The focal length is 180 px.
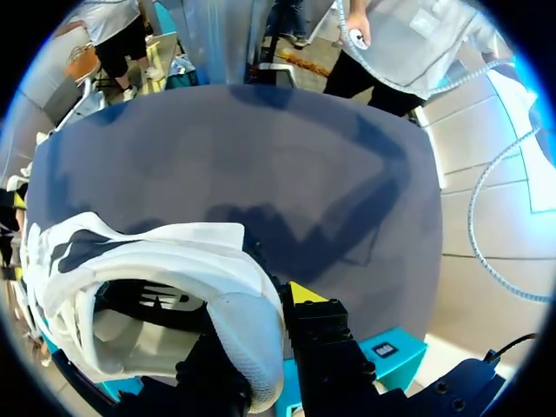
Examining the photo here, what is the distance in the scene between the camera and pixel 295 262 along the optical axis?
34.4cm

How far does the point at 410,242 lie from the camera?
0.404 m

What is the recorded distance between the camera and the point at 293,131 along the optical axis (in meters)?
0.365

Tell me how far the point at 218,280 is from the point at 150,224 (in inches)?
12.55

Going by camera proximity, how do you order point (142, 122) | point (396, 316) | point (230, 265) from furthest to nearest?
1. point (396, 316)
2. point (142, 122)
3. point (230, 265)

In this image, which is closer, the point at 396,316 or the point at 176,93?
the point at 176,93

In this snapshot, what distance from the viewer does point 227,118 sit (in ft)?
1.124

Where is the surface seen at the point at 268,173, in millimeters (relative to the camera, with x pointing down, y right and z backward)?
(-76, -17, -348)

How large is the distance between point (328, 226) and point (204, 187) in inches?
10.04

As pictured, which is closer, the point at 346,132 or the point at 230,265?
the point at 230,265

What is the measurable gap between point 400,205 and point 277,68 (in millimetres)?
971

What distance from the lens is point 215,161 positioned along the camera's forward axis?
1.091 feet

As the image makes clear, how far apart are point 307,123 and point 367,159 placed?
0.170m

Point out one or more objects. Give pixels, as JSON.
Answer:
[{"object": "heel collar", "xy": [244, 340]}]

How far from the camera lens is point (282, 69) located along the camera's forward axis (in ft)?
2.691

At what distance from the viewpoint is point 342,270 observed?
1.180 feet

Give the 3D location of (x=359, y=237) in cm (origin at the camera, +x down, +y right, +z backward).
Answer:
(5.5, 18.1, -37.3)

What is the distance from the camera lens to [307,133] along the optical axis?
14.62 inches
